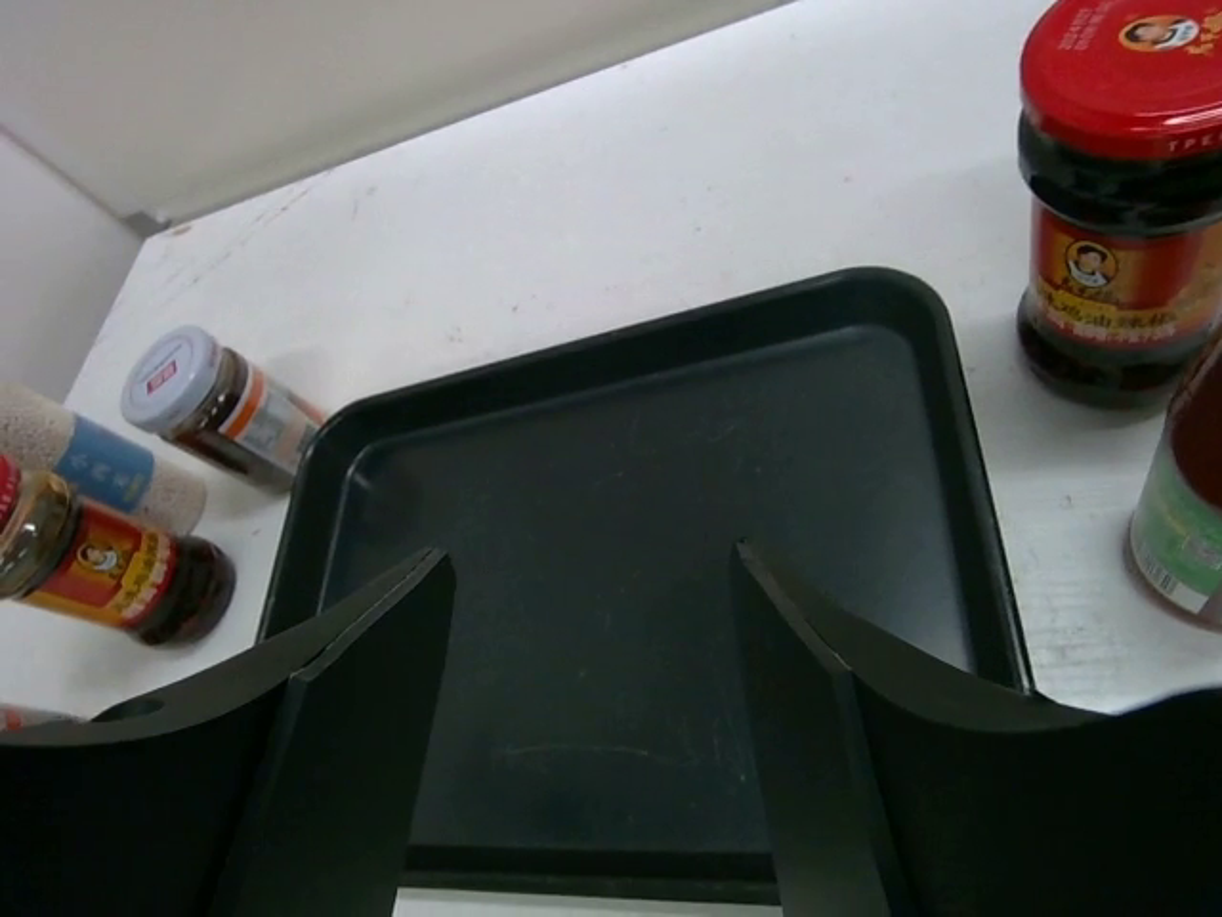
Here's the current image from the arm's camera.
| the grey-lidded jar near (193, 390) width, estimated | 58 mm |
